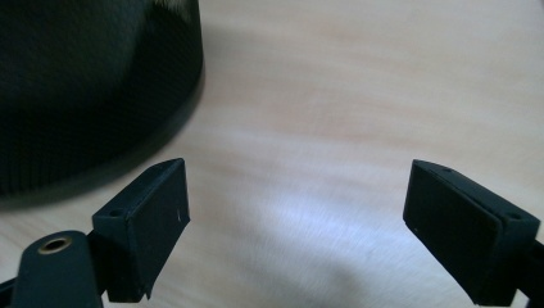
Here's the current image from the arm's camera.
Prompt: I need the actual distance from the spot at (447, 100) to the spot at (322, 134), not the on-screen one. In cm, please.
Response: 9.4 centimetres

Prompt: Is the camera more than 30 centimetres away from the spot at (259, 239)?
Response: no

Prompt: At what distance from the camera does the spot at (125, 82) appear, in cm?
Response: 12.7 centimetres

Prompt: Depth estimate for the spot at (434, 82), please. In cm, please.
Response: 20.0 centimetres

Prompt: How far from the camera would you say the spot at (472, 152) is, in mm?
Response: 166 millimetres

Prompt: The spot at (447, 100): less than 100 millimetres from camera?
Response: no

